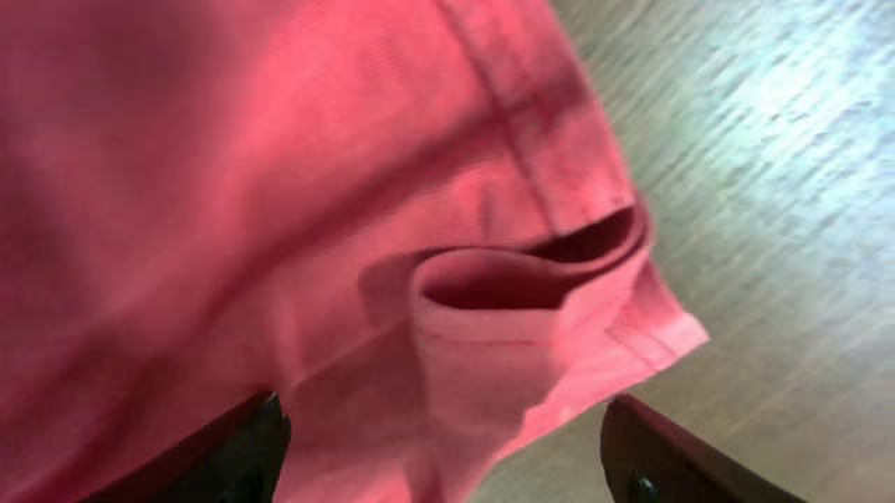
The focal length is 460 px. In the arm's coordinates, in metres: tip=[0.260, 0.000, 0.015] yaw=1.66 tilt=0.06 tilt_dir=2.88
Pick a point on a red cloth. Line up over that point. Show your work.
Red cloth: at (325, 215)
Spot straight below the gripper: (442, 413)
Gap right in the image ≈ -0.024 m
Gap up in the image ≈ 0.040 m
Image right, in the arm's axes = (cos(yaw), sin(yaw)) = (cos(1.66), sin(1.66)) = (-0.089, 0.996)
Image up, in the arm's axes = (-sin(yaw), cos(yaw)) = (-0.996, -0.089)
Move = gap right × image right + gap up × image up = -0.024 × (-0.089, 0.996) + 0.040 × (-0.996, -0.089) = (-0.038, -0.027) m
Goal = tip + move = (0.260, 0.000) + (-0.038, -0.027) = (0.222, -0.027) m
Distance to move = √((-0.038)² + (-0.027)²) = 0.047 m
Lined up before the move (within 0.02 m)? 0.047 ≥ 0.02, so no
